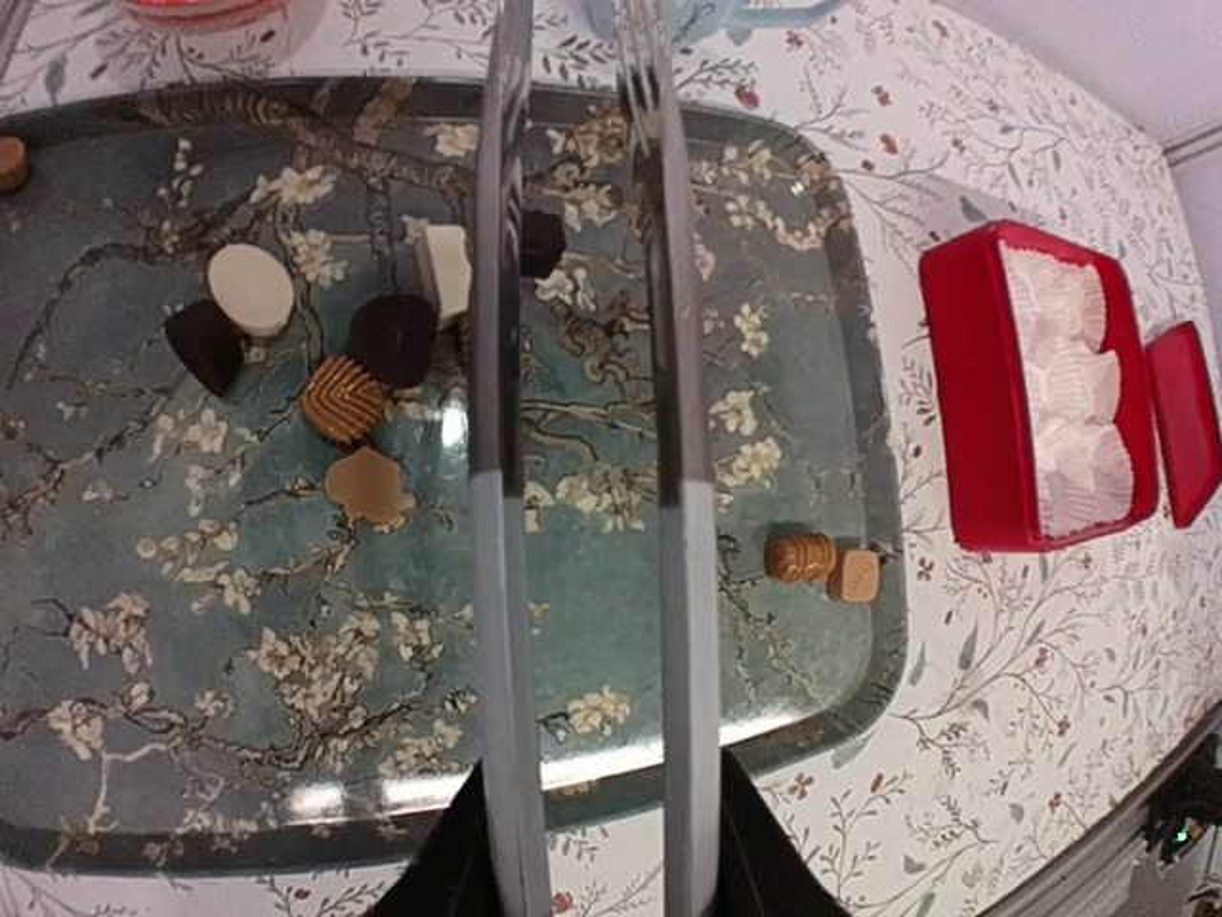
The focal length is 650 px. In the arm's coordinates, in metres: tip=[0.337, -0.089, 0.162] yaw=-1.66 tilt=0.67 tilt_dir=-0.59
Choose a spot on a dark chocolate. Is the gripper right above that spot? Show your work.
Dark chocolate: pixel (201, 335)
Where the gripper would land: (466, 638)
Error right in the image ≈ -0.098 m
Error up in the image ≈ 0.102 m
Image right, in the arm's axes = (cos(yaw), sin(yaw)) = (cos(-1.66), sin(-1.66)) = (-0.089, -0.996)
Image up, in the arm's axes = (-sin(yaw), cos(yaw)) = (0.996, -0.089)
Move = error right × image right + error up × image up = -0.098 × (-0.089, -0.996) + 0.102 × (0.996, -0.089) = (0.110, 0.089) m
Goal = tip + move = (0.337, -0.089) + (0.110, 0.089) = (0.447, 0.000) m
Length of the move = √(0.110² + 0.089²) = 0.141 m
Lined up (within 0.02 m)? 0.141 ≥ 0.02, so no
